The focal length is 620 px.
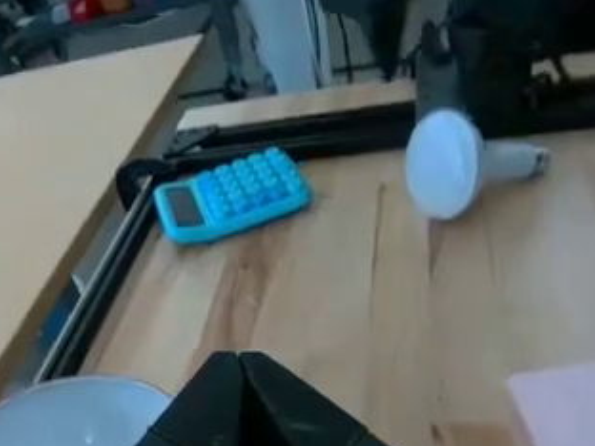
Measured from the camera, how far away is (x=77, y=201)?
742 mm

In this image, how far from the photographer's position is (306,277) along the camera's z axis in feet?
1.83

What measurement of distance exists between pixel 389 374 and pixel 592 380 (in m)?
0.12

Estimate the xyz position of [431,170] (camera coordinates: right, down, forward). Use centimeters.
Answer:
(11.2, -4.4, 56.8)

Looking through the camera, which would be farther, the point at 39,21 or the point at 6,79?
the point at 39,21

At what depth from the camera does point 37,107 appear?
104.6 centimetres

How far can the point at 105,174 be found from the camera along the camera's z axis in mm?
782

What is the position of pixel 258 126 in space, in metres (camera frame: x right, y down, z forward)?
(-0.051, -0.119, 0.780)

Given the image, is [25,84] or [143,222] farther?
[25,84]

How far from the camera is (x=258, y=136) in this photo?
0.76 metres

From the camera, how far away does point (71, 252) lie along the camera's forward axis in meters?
0.66

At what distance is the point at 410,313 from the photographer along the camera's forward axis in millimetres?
501

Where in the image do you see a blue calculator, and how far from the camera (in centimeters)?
[231, 195], 64.0 centimeters

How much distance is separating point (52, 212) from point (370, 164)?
38.4cm

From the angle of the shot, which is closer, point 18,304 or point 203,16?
point 18,304

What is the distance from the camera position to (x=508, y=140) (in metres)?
0.68

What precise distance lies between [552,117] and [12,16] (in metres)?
3.43

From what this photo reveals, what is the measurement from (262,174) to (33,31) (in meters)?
2.81
